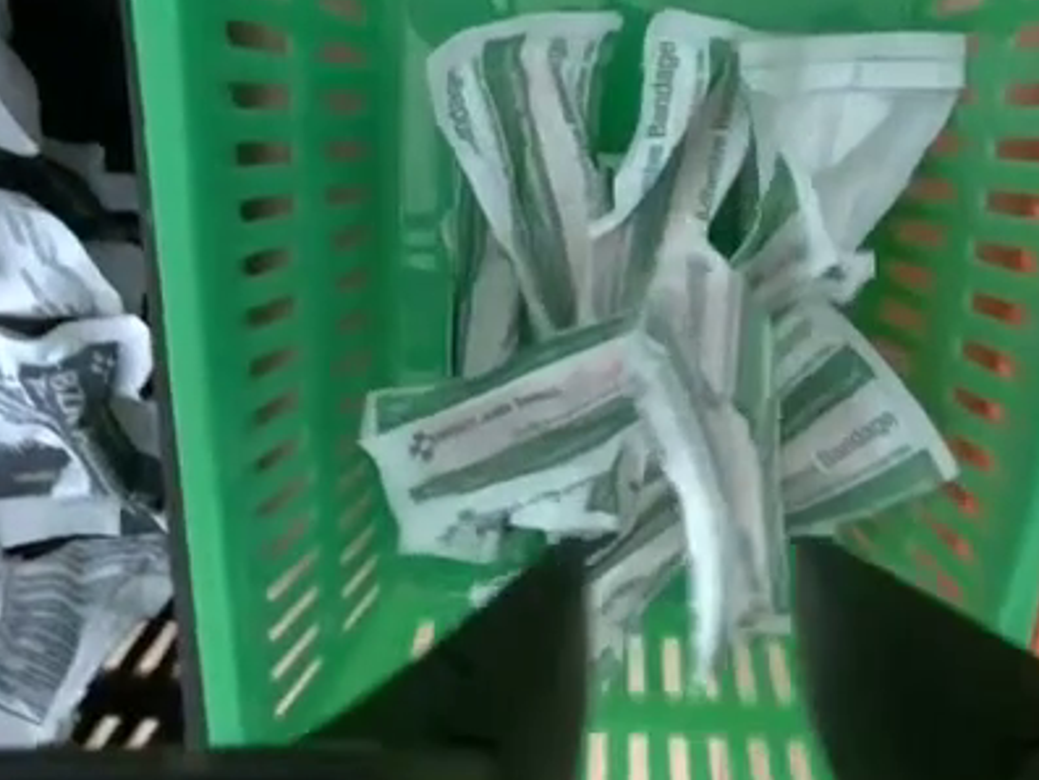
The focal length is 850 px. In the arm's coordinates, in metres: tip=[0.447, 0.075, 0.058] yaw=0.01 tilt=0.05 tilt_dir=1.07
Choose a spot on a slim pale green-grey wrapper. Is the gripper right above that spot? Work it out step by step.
Slim pale green-grey wrapper: at (686, 464)
Spot straight below the gripper: (681, 540)
Offset right in the picture ~ 0.000 m
Offset up in the picture ~ 0.010 m
Picture right, in the arm's axes = (cos(yaw), sin(yaw)) = (cos(0.01), sin(0.01)) = (1.000, 0.010)
Picture up, in the arm's axes = (-sin(yaw), cos(yaw)) = (-0.010, 1.000)
Move = offset right * picture right + offset up * picture up = 0.000 * (1.000, 0.010) + 0.010 * (-0.010, 1.000) = (0.000, 0.010) m
Goal = tip + move = (0.447, 0.075) + (0.000, 0.010) = (0.447, 0.085) m
Length of the move = sqrt(0.000**2 + 0.010**2) = 0.010 m
Lined up (within 0.02 m)? 0.010 < 0.02, so yes
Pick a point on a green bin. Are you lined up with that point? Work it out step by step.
Green bin: at (239, 331)
Spot straight below the gripper: (681, 540)
Offset right in the picture ~ -0.057 m
Offset up in the picture ~ 0.030 m
Picture right, in the arm's axes = (cos(yaw), sin(yaw)) = (cos(0.01), sin(0.01)) = (1.000, 0.010)
Picture up, in the arm's axes = (-sin(yaw), cos(yaw)) = (-0.010, 1.000)
Move = offset right * picture right + offset up * picture up = -0.057 * (1.000, 0.010) + 0.030 * (-0.010, 1.000) = (-0.057, 0.029) m
Goal = tip + move = (0.447, 0.075) + (-0.057, 0.029) = (0.390, 0.104) m
Length of the move = sqrt((-0.057)**2 + 0.029**2) = 0.064 m
Lined up (within 0.02 m)? 0.064 >= 0.02, so no
